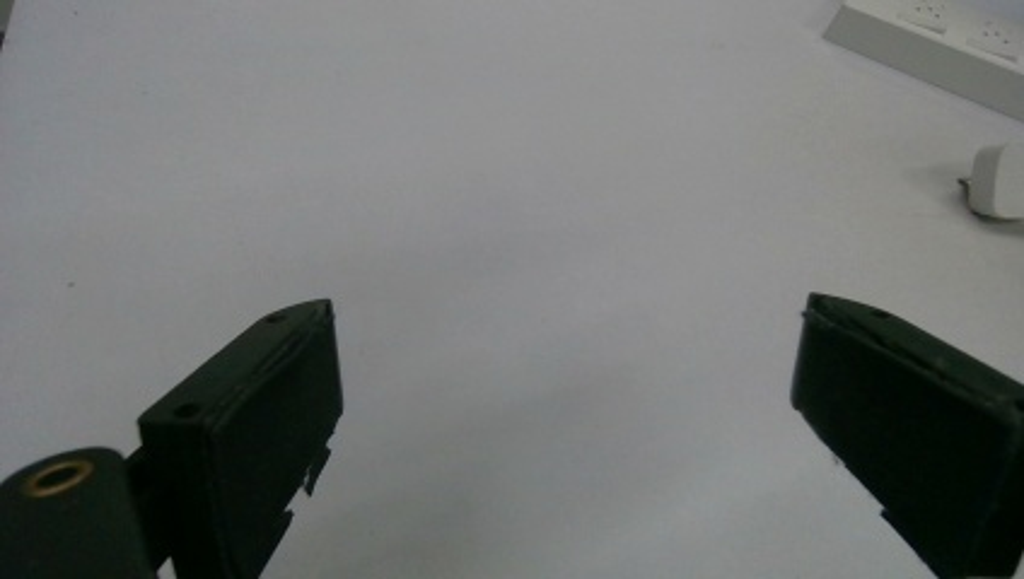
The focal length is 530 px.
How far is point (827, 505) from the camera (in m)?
0.156
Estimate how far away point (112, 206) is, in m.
0.189
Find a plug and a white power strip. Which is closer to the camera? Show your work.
Plug: at (993, 186), depth ≈ 24.8 cm
White power strip: at (935, 39), depth ≈ 33.1 cm
Depths: 24.8 < 33.1
Closer to the camera: plug
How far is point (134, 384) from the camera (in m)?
0.150
